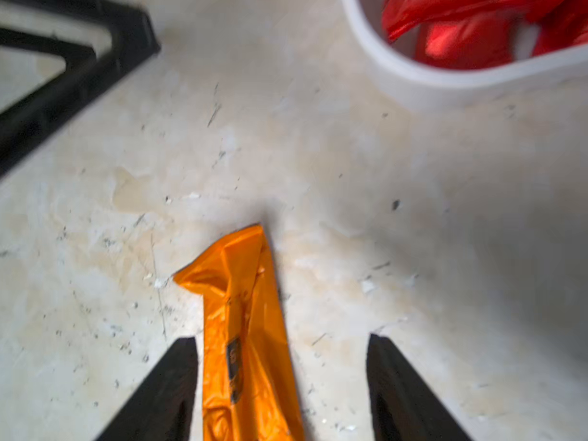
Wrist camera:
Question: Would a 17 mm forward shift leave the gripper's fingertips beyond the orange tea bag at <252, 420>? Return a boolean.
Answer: false

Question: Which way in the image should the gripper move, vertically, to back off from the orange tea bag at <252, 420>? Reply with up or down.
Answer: up

